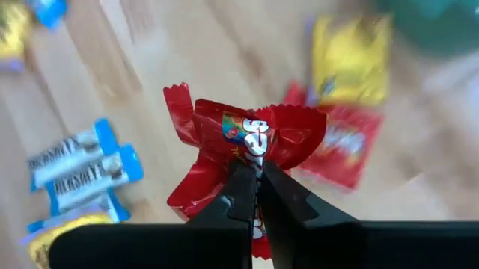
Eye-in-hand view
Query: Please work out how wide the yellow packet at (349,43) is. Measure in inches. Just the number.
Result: 2.7
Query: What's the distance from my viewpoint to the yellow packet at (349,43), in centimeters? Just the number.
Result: 20.3
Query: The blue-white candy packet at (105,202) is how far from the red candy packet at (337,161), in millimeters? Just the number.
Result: 205
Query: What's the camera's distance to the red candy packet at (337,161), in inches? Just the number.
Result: 8.1
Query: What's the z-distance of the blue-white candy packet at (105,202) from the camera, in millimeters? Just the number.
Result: 215
